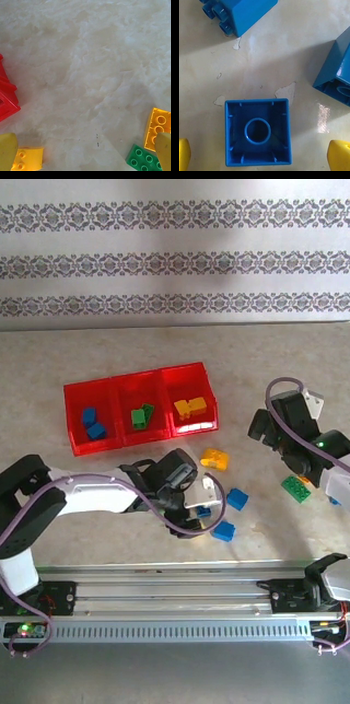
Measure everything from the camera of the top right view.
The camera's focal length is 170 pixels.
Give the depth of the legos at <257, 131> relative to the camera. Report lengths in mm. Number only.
95
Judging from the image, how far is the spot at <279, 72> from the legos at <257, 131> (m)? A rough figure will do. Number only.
0.04
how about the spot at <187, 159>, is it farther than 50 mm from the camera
yes
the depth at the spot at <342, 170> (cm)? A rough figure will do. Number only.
8
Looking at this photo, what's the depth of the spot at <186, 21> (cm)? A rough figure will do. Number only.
11
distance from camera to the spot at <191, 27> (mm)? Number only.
112
